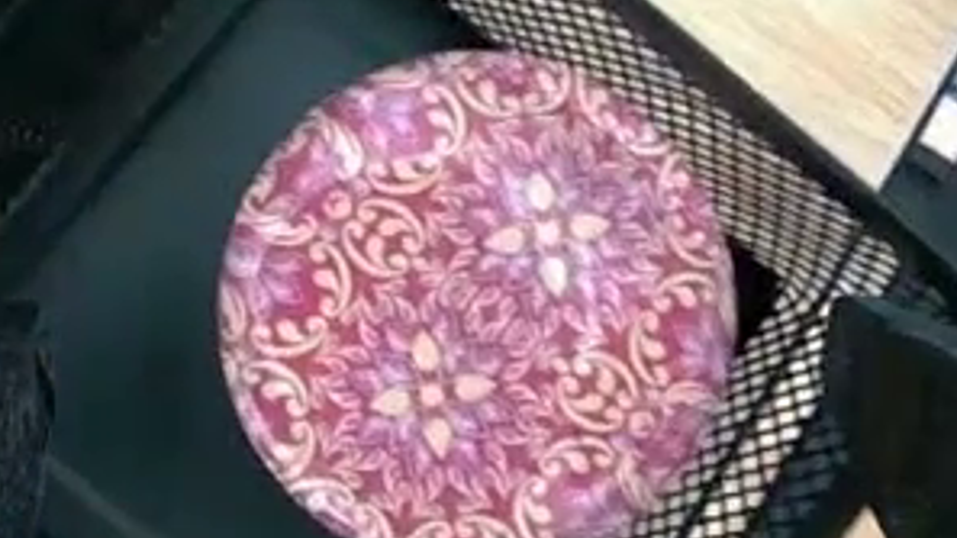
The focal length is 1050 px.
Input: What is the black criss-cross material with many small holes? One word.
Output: Mesh
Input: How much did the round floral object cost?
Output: I can't tell its price from the photo.
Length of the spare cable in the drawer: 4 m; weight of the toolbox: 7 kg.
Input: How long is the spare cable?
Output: The spare cable is 4 m long.
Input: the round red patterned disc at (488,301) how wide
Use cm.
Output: 6.2
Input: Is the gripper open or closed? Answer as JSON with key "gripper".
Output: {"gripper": "open"}
